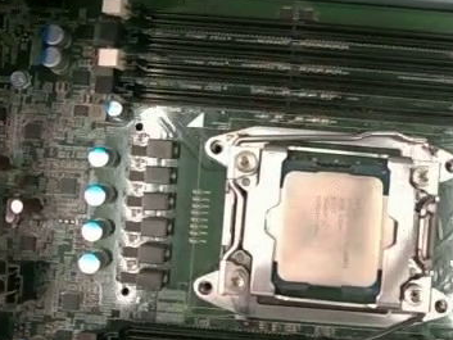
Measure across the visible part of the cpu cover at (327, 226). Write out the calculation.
True size: about 8.2 cm
Edge pixels: (225, 217), (436, 236)
Size in pixels = sqrt((436 - 225)^2 + (236 - 217)^2) = 212 px
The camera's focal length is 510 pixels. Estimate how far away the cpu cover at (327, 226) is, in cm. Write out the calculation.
Distance = focal length * true size / size in pixels = 510 * 8.2 / 212 = 19.7 cm
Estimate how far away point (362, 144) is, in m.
0.20
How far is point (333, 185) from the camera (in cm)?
19.6
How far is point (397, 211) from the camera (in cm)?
19.6
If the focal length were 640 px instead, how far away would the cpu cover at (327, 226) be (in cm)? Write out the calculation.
Distance = focal length * true size / size in pixels = 640 * 8.2 / 212 = 24.8 cm
